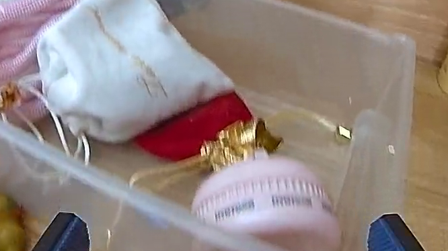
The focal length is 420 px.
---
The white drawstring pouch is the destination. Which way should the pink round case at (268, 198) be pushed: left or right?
left
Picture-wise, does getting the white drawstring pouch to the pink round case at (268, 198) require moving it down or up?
down
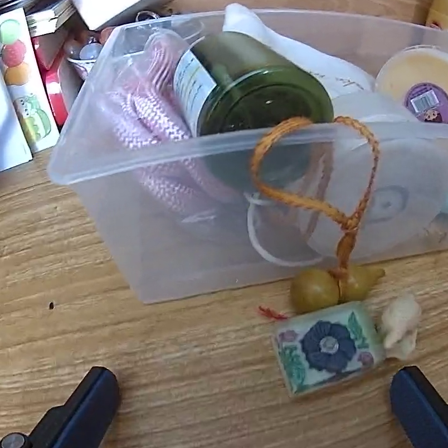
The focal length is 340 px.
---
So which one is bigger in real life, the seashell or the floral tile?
floral tile
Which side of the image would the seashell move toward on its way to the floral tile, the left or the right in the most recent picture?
left
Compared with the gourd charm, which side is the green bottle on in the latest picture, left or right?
left
